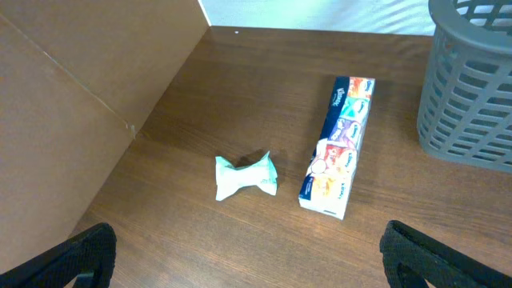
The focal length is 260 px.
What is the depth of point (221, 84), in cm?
67.5
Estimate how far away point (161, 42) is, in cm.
66.9
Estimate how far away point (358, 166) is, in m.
0.472
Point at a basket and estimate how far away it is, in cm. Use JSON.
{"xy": [465, 117], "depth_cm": 31.0}
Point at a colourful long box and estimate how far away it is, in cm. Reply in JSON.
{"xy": [333, 165], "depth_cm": 42.4}
